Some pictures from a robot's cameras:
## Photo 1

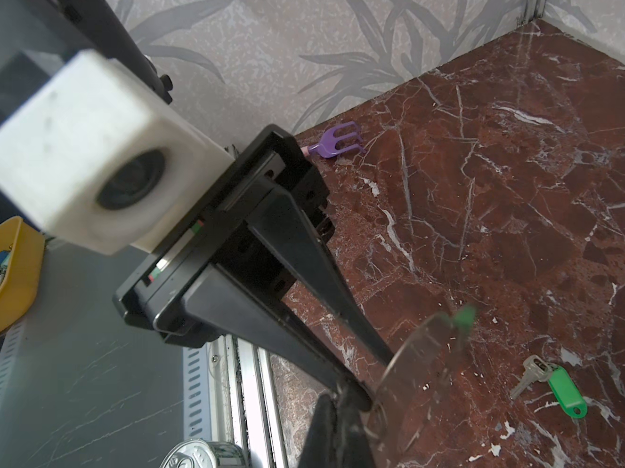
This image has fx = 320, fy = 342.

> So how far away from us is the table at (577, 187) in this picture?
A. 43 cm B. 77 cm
A
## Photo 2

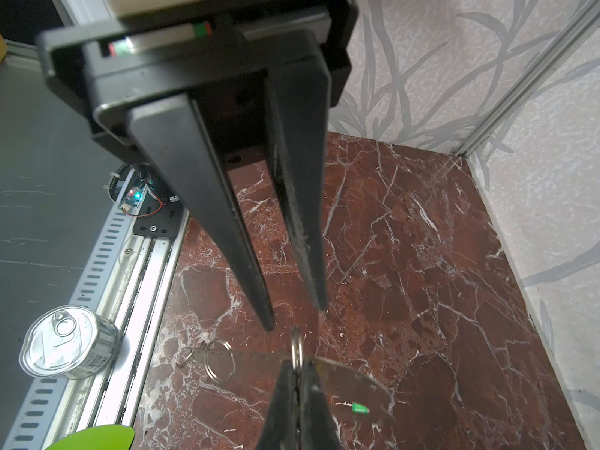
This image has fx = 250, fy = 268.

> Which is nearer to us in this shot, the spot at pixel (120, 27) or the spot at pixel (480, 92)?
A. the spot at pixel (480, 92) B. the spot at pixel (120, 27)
B
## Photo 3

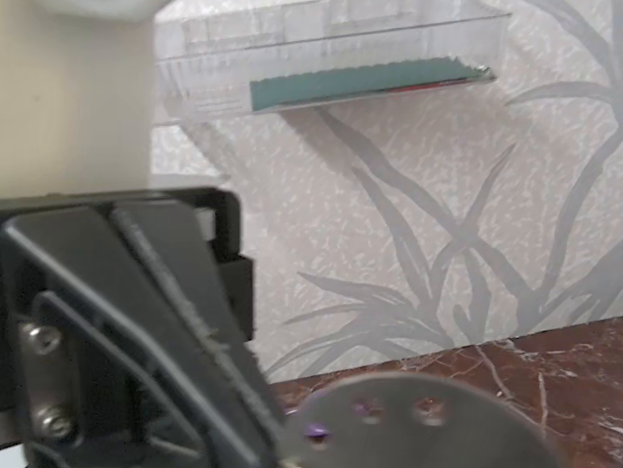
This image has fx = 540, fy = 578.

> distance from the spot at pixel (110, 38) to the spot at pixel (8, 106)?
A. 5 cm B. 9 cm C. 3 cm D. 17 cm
C
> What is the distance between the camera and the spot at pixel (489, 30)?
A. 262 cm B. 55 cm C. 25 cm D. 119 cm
B
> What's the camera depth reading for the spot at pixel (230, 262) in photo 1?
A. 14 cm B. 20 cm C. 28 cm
A
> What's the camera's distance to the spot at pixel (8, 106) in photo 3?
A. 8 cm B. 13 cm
B
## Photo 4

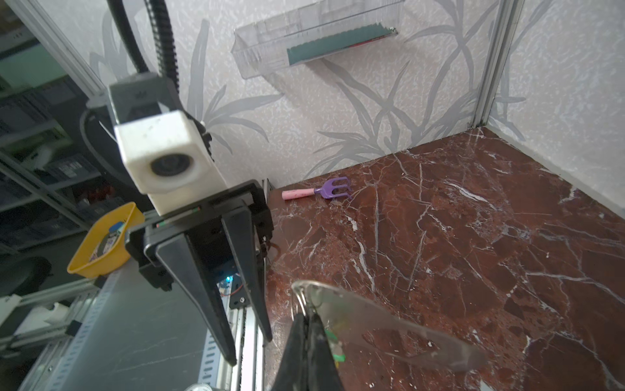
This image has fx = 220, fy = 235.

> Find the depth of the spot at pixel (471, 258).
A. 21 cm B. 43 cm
B
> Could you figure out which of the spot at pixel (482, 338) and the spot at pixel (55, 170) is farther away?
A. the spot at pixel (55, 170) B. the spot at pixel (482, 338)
A
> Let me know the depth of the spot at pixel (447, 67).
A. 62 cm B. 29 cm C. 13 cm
A
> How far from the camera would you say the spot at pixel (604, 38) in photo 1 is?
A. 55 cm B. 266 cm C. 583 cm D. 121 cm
A
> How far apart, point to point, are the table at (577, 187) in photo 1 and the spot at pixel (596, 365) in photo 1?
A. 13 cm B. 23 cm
B
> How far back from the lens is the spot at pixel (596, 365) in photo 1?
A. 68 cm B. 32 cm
B
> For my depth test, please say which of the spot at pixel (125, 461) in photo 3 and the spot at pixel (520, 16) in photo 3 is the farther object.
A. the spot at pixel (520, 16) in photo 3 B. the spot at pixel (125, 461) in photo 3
A
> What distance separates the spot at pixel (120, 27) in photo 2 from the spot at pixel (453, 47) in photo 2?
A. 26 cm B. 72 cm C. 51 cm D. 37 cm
B
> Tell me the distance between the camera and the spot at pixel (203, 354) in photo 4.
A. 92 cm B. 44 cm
B
